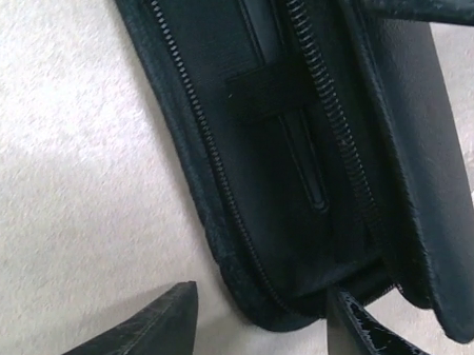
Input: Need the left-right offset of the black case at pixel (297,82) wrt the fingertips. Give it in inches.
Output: It's 0.5 inches to the right.
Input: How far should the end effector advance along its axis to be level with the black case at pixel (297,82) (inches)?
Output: 2.1 inches or so.
